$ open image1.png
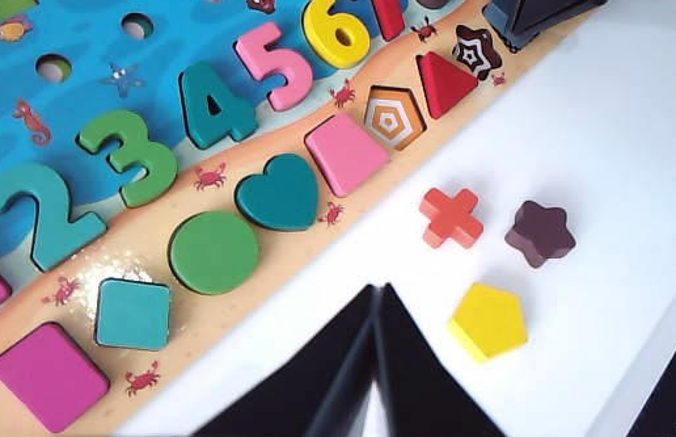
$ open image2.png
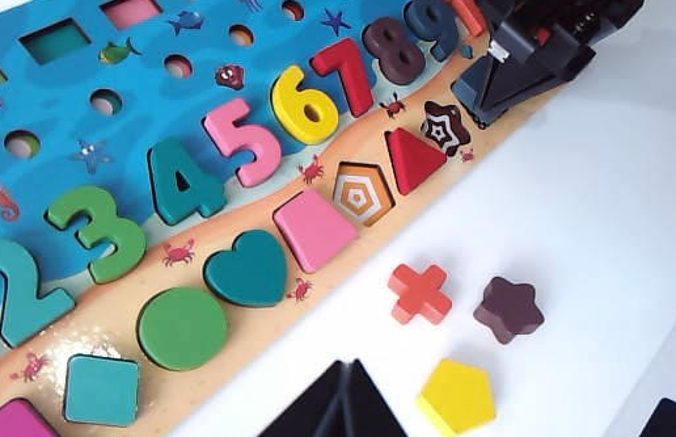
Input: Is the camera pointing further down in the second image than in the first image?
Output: No
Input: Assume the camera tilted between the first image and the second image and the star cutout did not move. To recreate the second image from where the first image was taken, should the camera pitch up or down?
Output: Up
